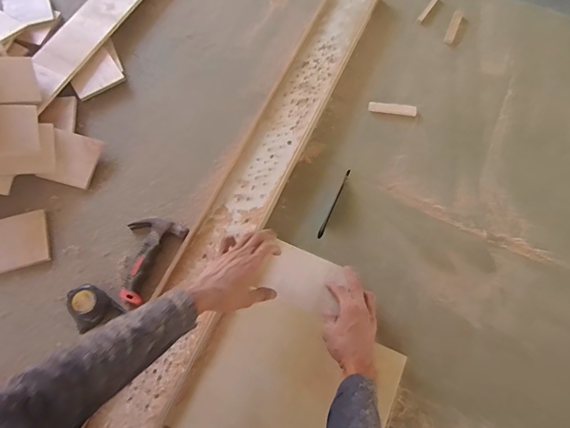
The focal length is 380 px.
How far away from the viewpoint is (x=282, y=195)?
740mm

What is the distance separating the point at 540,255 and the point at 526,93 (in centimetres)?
39.4

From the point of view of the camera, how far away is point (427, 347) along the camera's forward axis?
63.9 centimetres

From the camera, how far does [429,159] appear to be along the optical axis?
2.520ft

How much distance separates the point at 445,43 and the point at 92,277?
0.881 meters

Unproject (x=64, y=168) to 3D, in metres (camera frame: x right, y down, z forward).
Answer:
(-0.416, -0.085, 0.724)

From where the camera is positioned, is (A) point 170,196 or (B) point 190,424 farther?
(A) point 170,196

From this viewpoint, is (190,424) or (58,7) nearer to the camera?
(190,424)

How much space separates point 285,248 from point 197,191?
20.5 cm

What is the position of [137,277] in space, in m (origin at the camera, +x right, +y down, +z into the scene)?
(-0.252, 0.108, 0.647)

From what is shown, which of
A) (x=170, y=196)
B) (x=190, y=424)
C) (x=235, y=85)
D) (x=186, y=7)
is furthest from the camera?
(x=186, y=7)

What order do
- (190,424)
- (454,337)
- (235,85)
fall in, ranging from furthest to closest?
(235,85) → (454,337) → (190,424)

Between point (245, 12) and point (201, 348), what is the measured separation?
0.745 metres

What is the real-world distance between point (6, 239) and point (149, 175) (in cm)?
27.2

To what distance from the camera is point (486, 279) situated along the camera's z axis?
68.6 centimetres

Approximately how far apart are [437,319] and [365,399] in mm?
238

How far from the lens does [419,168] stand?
2.496ft

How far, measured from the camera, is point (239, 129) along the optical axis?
2.551 feet

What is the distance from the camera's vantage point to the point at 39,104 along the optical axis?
29.01 inches

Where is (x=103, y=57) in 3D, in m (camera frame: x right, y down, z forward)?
(-0.382, -0.328, 0.818)

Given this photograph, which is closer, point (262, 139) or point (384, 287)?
point (384, 287)

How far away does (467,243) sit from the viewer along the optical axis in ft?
2.329

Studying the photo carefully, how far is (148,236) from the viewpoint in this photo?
2.230ft
